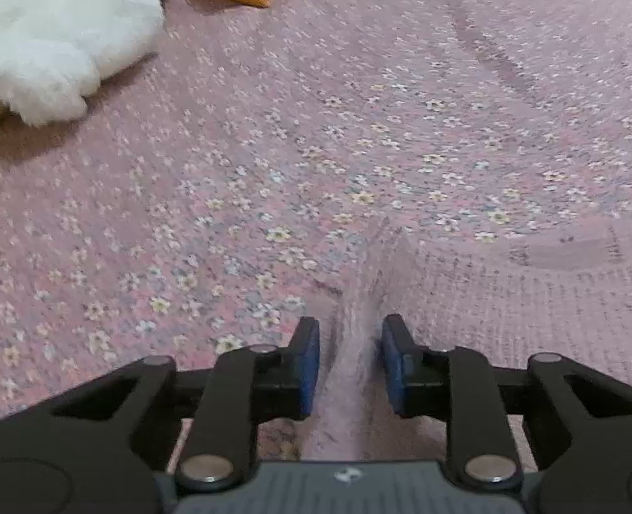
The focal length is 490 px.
Is pixel <550, 507> farther from the camera than the dusty-pink knitted sweater at <571, 305>?
Answer: No
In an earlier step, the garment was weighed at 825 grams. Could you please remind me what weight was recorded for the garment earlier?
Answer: The garment's recorded weight was 825 grams.
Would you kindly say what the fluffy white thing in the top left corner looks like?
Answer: It looks like part of something soft and furry, possibly a plush toy, but only a portion of it is in view.
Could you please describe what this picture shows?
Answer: A black two-fingered gripper is positioned over a dusty-pink knitted garment lying on a pink floral fabric, with a fluffy white item in the top left corner and a bit of something orange at the top edge.
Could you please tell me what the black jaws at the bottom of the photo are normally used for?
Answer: Gripping and picking up objects
Quick one: depth of pixel <217, 157>?
Answer: Roughly 0.297 metres.
